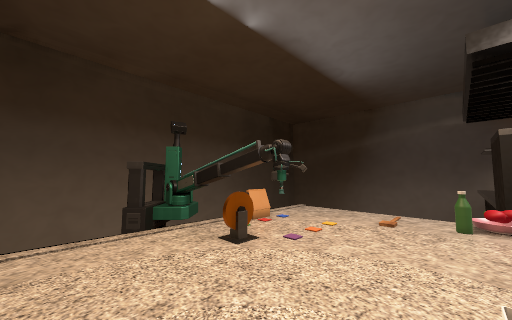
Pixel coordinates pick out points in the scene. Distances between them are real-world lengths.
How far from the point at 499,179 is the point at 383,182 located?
537.9 cm

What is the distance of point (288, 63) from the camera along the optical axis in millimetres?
4279

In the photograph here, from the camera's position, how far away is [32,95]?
3.598 meters

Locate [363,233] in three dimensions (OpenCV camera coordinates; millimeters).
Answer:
(559, 382, 1098)

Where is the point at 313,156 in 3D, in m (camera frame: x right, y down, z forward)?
(2.324, -0.141, 8.531)

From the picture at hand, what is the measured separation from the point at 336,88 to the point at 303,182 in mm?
4323

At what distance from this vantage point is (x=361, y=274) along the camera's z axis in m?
0.637

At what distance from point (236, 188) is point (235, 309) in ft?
20.841

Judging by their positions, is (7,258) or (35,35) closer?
(7,258)

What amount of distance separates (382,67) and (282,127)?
15.143 ft

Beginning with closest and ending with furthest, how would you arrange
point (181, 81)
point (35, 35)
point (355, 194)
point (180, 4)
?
point (180, 4), point (35, 35), point (181, 81), point (355, 194)

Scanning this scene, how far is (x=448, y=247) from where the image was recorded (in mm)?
884

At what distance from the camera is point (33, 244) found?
11.540 ft

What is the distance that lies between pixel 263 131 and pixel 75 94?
5.346 meters

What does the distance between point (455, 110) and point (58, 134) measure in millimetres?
9173

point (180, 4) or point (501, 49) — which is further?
point (180, 4)

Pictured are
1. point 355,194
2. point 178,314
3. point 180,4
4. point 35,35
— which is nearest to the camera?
point 178,314

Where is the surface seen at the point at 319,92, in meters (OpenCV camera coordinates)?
(1.729, -1.838, 5.747)

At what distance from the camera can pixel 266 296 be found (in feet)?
1.701

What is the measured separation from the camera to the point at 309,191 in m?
8.564

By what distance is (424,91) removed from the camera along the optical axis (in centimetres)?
565.5

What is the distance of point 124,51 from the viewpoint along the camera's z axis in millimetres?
3886

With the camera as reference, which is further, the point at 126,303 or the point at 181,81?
the point at 181,81
